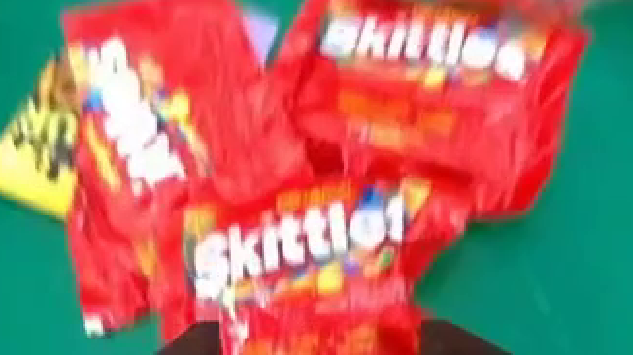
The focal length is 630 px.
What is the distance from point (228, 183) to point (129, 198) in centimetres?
2.7

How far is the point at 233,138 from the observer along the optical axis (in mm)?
172

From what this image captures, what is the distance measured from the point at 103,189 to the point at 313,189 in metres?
0.058

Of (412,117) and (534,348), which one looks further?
(412,117)

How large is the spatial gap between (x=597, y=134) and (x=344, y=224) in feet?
0.252

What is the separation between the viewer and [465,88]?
18.1 centimetres

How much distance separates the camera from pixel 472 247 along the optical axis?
16.6cm

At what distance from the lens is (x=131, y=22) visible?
0.176 m

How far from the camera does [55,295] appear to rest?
6.45 inches

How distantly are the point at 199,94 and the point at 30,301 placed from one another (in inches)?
2.92

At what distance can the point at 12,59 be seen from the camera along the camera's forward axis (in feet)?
0.682

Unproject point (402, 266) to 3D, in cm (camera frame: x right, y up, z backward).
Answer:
(2.0, -2.1, -14.8)

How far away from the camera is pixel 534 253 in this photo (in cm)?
16.4

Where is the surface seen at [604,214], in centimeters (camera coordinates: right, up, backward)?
(7.3, -1.0, -16.9)

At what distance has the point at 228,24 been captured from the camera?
0.588ft

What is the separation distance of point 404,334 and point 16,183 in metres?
0.117

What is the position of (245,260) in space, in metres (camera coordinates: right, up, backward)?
(-0.018, -0.021, -0.153)

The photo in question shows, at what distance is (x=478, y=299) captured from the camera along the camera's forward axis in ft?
0.520

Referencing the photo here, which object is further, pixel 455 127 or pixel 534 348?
pixel 455 127

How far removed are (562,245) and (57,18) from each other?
17.6 centimetres
